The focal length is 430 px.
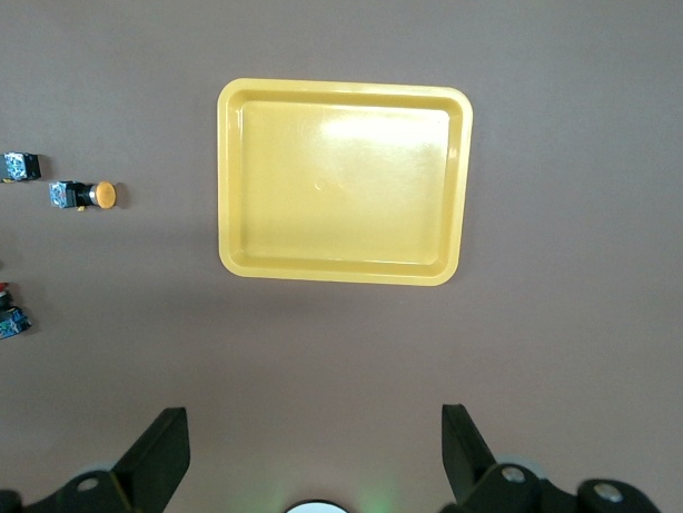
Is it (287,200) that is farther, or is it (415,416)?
(415,416)

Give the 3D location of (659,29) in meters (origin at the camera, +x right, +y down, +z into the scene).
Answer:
(0.407, -0.291, 0.544)

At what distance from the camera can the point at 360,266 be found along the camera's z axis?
2.011 feet

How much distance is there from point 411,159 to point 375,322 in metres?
0.24

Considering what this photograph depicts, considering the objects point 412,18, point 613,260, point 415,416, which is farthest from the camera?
point 415,416

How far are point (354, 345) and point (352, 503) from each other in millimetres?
281

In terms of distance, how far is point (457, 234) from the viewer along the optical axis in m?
0.58

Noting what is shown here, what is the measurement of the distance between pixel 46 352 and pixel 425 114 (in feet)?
2.23

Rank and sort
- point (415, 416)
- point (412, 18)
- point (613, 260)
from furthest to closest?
point (415, 416) > point (613, 260) > point (412, 18)

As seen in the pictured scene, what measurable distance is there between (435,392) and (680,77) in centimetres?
54.4

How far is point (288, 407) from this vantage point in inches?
26.59

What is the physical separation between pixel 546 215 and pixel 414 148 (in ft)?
0.68

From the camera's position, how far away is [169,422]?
0.14 m

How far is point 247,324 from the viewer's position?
25.58 inches

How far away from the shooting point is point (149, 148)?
60.3cm

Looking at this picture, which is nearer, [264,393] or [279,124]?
[279,124]

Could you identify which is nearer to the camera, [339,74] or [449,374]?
[339,74]

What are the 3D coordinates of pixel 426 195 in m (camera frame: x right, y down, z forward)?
(0.119, -0.085, 0.600)

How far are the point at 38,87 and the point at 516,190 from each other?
2.221ft

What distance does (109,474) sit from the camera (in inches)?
4.22

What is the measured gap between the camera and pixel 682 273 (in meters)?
0.61

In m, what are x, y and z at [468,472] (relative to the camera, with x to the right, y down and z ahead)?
(0.035, 0.059, 0.116)

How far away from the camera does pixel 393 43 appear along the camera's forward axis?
1.840ft
